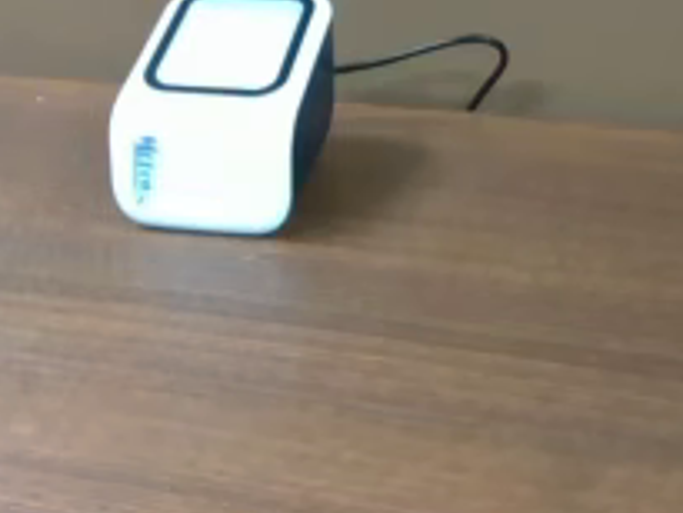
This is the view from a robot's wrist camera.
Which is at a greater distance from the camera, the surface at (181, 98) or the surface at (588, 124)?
surface at (588, 124)
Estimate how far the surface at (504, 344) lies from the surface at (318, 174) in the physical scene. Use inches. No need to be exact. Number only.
7
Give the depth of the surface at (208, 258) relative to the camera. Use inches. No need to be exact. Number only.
20
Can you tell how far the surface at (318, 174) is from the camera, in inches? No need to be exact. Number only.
23
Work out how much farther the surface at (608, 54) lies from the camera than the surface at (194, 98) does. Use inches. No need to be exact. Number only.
4
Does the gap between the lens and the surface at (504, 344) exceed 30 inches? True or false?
False
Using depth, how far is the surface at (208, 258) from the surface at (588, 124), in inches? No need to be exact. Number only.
10
